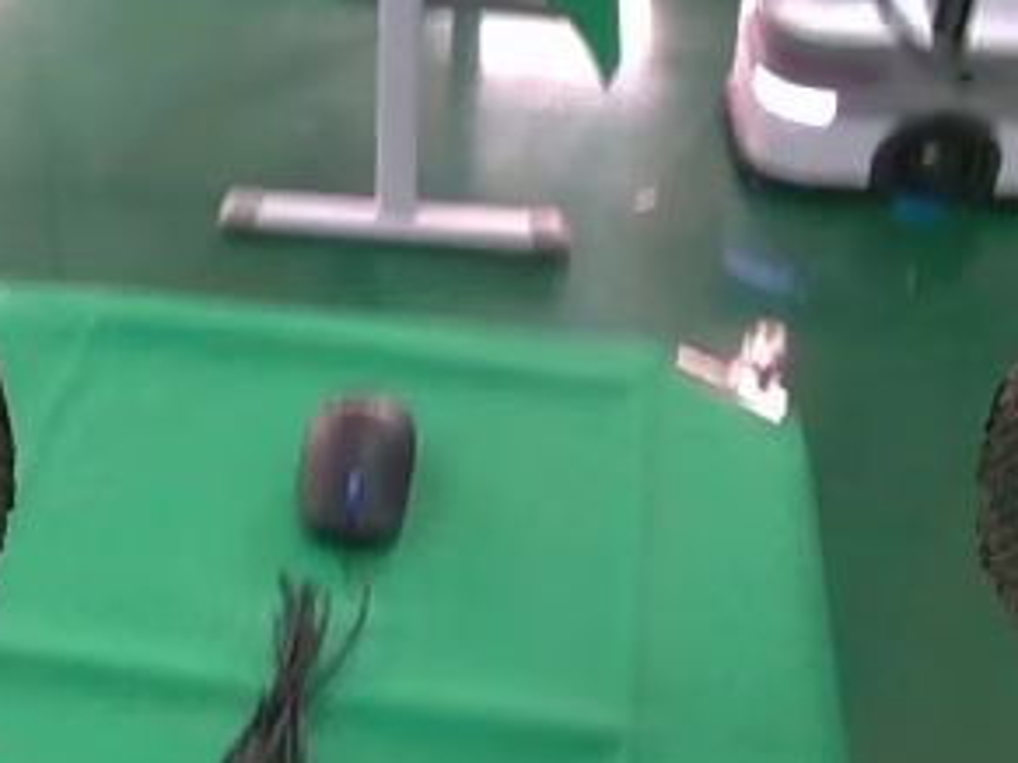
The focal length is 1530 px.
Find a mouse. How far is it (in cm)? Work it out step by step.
Pixel: (358, 463)
Endpoints: (346, 547), (368, 395)
Span in pixels = √((368 − 346)² + (547 − 395)²) = 154 px
Actual span ≈ 8.4 cm
Depth = focal length × actual span ÷ span in pixels = 1530 × 8.4 ÷ 154 = 83.5 cm
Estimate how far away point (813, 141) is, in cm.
239.3
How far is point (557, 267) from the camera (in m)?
2.277
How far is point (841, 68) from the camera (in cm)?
230.5
